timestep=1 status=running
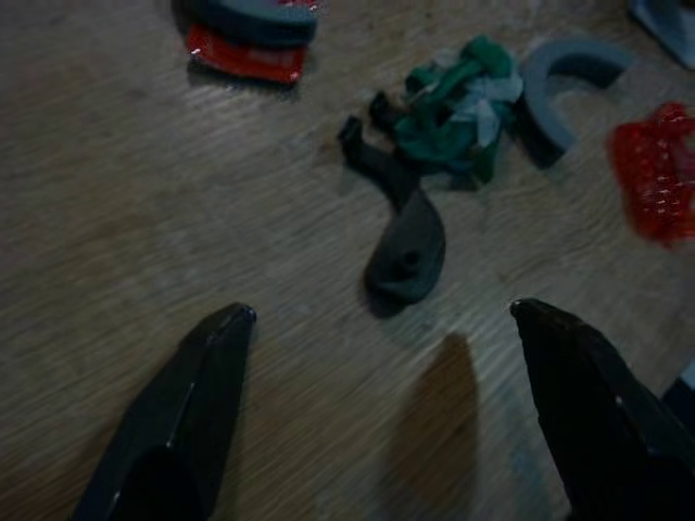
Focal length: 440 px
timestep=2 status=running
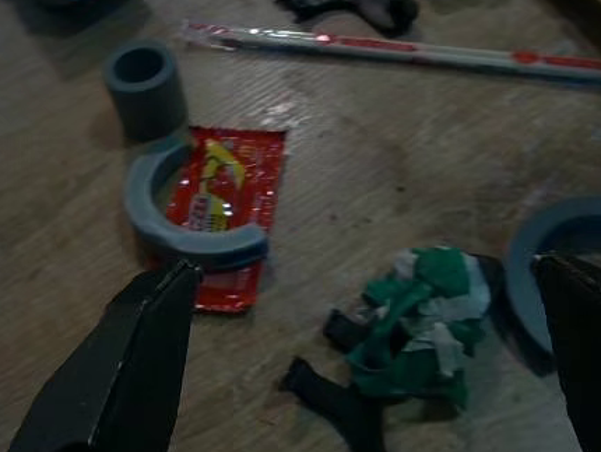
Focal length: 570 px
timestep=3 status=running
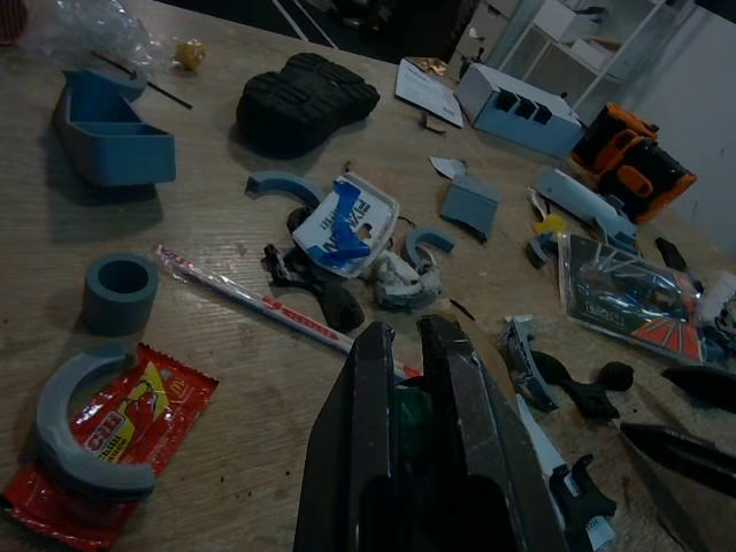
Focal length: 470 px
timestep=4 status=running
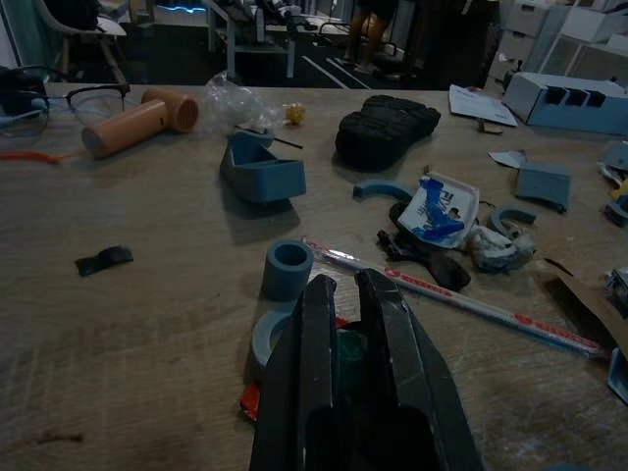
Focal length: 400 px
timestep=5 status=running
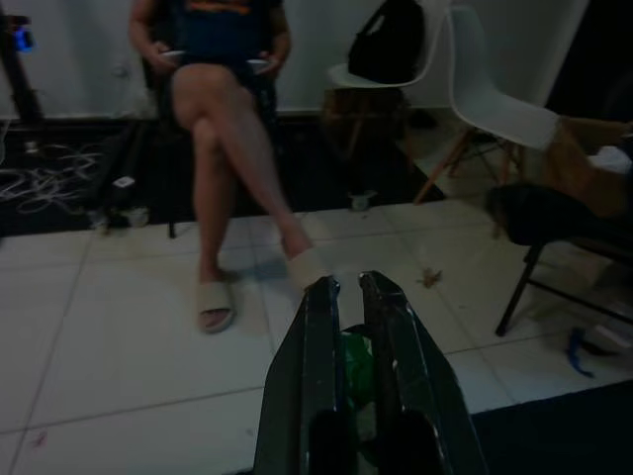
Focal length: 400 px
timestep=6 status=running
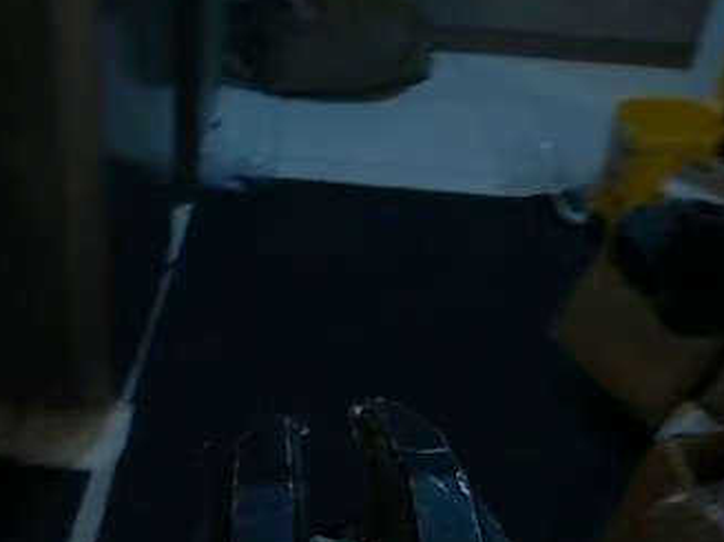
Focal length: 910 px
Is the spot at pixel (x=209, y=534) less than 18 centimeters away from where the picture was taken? yes
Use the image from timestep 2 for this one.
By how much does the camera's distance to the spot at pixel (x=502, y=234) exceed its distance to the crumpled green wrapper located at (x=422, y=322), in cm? 3.1 centimeters
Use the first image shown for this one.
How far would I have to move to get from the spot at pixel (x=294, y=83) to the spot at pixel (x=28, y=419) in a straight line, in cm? 11.9 centimeters
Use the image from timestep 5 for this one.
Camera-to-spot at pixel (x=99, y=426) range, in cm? 83.7 centimeters
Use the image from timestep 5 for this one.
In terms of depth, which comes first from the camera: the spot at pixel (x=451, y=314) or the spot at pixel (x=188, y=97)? the spot at pixel (x=188, y=97)
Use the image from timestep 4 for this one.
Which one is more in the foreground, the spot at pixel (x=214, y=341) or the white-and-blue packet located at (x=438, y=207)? the spot at pixel (x=214, y=341)
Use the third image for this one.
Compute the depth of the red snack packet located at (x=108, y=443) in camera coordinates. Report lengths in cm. 17.2 centimeters
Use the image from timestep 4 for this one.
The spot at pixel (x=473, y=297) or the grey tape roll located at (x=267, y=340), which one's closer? the grey tape roll located at (x=267, y=340)
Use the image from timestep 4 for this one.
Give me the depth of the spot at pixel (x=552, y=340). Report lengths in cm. 24.2 centimeters
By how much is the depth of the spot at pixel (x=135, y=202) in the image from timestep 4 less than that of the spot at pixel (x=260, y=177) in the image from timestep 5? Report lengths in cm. 65.1 centimeters
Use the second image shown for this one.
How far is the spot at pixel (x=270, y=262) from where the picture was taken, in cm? 19.5 centimeters
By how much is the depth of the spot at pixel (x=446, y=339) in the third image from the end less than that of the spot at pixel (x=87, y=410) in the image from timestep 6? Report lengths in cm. 99.6 centimeters
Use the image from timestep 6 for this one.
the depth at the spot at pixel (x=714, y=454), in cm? 88.7 centimeters
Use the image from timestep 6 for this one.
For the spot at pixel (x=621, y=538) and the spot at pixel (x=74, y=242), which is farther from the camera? the spot at pixel (x=74, y=242)
